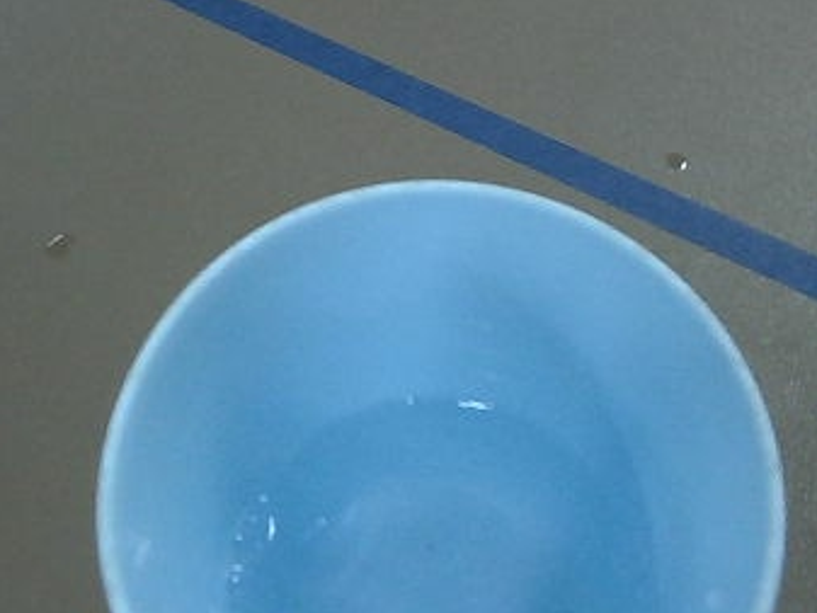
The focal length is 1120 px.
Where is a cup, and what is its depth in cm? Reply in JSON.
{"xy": [442, 512], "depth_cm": 19.3}
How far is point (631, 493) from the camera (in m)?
0.166
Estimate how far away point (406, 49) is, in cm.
27.9
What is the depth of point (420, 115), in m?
0.266
